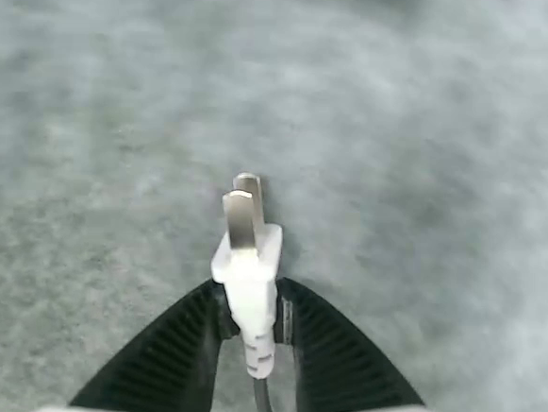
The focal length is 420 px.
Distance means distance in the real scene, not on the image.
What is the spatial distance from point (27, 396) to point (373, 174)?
0.453 feet

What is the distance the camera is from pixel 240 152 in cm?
11.0

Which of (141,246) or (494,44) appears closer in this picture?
(494,44)

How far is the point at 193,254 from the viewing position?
0.407 ft

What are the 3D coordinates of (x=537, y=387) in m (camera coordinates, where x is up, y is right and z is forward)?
(-0.068, 0.099, 0.158)

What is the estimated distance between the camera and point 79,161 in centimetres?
10.9

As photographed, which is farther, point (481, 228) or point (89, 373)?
point (89, 373)

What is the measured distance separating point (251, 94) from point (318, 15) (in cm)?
2.3

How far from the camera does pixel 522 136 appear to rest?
11.1 centimetres

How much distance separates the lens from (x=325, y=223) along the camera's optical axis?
12.1 cm

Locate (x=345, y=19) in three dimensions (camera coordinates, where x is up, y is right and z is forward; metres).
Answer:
(0.042, 0.016, 0.097)

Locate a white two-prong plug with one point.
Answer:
(248, 252)

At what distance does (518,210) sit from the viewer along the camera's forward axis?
12.1cm

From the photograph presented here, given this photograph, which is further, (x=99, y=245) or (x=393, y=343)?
(x=393, y=343)

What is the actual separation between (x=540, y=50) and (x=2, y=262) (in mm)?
151

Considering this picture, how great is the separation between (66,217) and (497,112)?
0.381 feet

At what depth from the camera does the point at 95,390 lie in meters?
0.08

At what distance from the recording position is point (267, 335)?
0.12 metres
